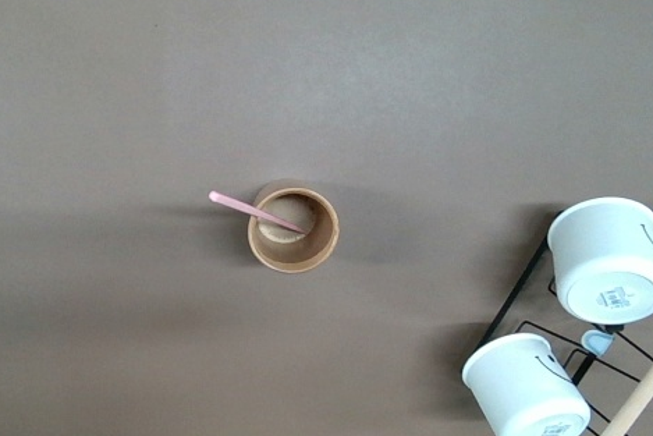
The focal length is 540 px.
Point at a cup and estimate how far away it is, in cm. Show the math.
Position in the image: (536, 411)
Edge pixels: (487, 417), (564, 371)
Span in the image = sqrt((564 - 487)^2 + (417 - 371)^2) = 90 px
Physical span: about 8.5 cm
Distance = focal length * physical span / span in the image = 540 * 8.5 / 90 = 51.0 cm
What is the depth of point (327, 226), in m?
0.523
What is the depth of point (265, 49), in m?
0.569
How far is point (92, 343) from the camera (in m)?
0.656
